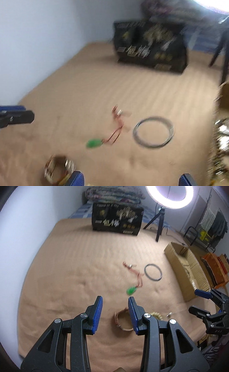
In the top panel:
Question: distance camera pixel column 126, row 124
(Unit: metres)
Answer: 0.297 m

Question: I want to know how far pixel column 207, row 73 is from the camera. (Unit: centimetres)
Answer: 40.4 cm

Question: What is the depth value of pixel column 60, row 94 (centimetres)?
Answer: 45.0 cm

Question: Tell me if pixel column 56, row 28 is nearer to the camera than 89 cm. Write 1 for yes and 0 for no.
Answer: 1

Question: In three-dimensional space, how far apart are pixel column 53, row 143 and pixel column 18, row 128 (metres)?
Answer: 0.164 m

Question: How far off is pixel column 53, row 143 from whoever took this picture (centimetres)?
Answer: 30.3 cm

